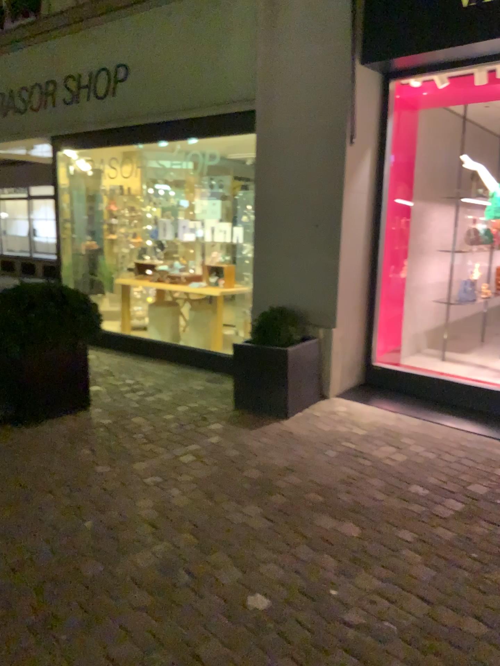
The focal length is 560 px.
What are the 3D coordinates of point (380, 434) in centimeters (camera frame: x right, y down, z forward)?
(87, 72, 369)

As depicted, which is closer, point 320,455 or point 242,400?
point 320,455

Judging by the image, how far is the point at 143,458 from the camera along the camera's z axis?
11.0 feet

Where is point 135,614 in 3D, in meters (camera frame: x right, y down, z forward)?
(-0.41, 1.04, 2.01)

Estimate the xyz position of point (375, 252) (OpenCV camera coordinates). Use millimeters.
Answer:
(1084, -631, 4805)

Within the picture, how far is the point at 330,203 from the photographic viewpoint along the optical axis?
14.2ft

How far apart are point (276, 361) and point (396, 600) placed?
2.15 metres

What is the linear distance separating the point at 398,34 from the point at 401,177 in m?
1.22

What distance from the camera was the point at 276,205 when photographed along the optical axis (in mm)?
4641

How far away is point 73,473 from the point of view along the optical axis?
10.3 ft

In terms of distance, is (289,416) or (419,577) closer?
(419,577)

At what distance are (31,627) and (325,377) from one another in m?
2.95

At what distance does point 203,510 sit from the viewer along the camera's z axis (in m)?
2.73

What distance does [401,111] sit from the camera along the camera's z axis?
4.68 metres

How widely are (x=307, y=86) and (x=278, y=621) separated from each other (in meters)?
3.72

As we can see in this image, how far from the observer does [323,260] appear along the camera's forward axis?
443 centimetres

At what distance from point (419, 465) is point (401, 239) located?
2.34m

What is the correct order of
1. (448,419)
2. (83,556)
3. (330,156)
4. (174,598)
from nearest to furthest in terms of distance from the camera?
(174,598), (83,556), (448,419), (330,156)

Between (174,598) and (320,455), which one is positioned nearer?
(174,598)

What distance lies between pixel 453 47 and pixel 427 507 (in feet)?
9.67

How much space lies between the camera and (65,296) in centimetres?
397

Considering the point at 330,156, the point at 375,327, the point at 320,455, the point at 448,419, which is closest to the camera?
the point at 320,455

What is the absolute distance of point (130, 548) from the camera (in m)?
2.40
